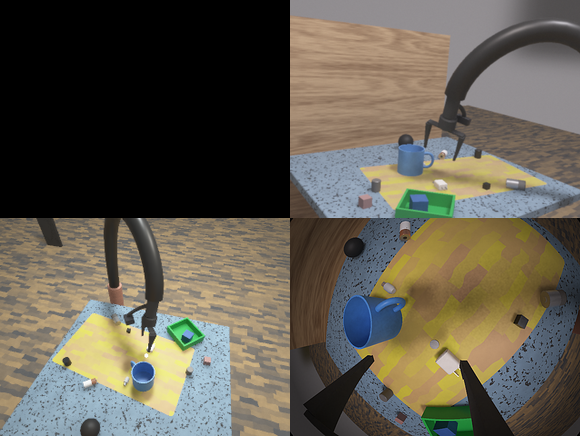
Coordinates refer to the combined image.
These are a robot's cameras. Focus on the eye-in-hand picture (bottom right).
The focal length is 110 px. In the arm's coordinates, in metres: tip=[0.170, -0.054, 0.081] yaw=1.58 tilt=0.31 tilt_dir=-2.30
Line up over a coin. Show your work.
Coin: pixel (434, 344)
Spot straight below the gripper: (435, 341)
Gap right in the picture ≈ -0.003 m
Gap up in the picture ≈ -0.005 m
Picture right, in the arm's axes = (cos(yaw), sin(yaw)) = (cos(1.58), sin(1.58)) = (-0.009, 1.000)
Picture up, in the arm's axes = (-sin(yaw), cos(yaw)) = (-1.000, -0.009)
Move = gap right × picture right + gap up × picture up = -0.003 × (-0.009, 1.000) + (-0.005) × (-1.000, -0.009) = (0.005, -0.003) m
New position = tip + move = (0.170, -0.054) + (0.005, -0.003) = (0.175, -0.057) m
Length of the move = √(0.005² + (-0.003)²) = 0.006 m
Lined up already (within 0.02 m)? 0.006 < 0.02, so yes
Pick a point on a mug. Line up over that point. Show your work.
Mug: pixel (380, 320)
Spot straight below the gripper: (435, 341)
Gap right in the picture ≈ -0.073 m
Gap up in the picture ≈ 0.042 m
Picture right, in the arm's axes = (cos(yaw), sin(yaw)) = (cos(1.58), sin(1.58)) = (-0.009, 1.000)
Picture up, in the arm's axes = (-sin(yaw), cos(yaw)) = (-1.000, -0.009)
Move = gap right × picture right + gap up × picture up = -0.073 × (-0.009, 1.000) + 0.042 × (-1.000, -0.009) = (-0.041, -0.073) m
New position = tip + move = (0.170, -0.054) + (-0.041, -0.073) = (0.129, -0.127) m
Length of the move = √((-0.041)² + (-0.073)²) = 0.084 m
Lined up already (within 0.02 m)? 0.084 ≥ 0.02, so no
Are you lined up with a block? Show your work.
Block: pixel (521, 321)
Spot straight below the gripper: (435, 341)
Gap right in the picture ≈ 0.152 m
Gap up in the picture ≈ 0.046 m
Picture right, in the arm's axes = (cos(yaw), sin(yaw)) = (cos(1.58), sin(1.58)) = (-0.009, 1.000)
Picture up, in the arm's axes = (-sin(yaw), cos(yaw)) = (-1.000, -0.009)
Move = gap right × picture right + gap up × picture up = 0.152 × (-0.009, 1.000) + 0.046 × (-1.000, -0.009) = (-0.047, 0.152) m
New position = tip + move = (0.170, -0.054) + (-0.047, 0.152) = (0.123, 0.098) m
Length of the move = √((-0.047)² + 0.152²) = 0.159 m
Lined up (within 0.02 m)? 0.159 ≥ 0.02, so no
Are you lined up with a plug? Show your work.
Plug: pixel (448, 362)
Spot straight below the gripper: (435, 341)
Gap right in the picture ≈ 0.029 m
Gap up in the picture ≈ -0.031 m
Picture right, in the arm's axes = (cos(yaw), sin(yaw)) = (cos(1.58), sin(1.58)) = (-0.009, 1.000)
Picture up, in the arm's axes = (-sin(yaw), cos(yaw)) = (-1.000, -0.009)
Move = gap right × picture right + gap up × picture up = 0.029 × (-0.009, 1.000) + (-0.031) × (-1.000, -0.009) = (0.031, 0.029) m
New position = tip + move = (0.170, -0.054) + (0.031, 0.029) = (0.201, -0.025) m
Length of the move = √(0.031² + 0.029²) = 0.042 m
Lined up (within 0.02 m)? 0.042 ≥ 0.02, so no
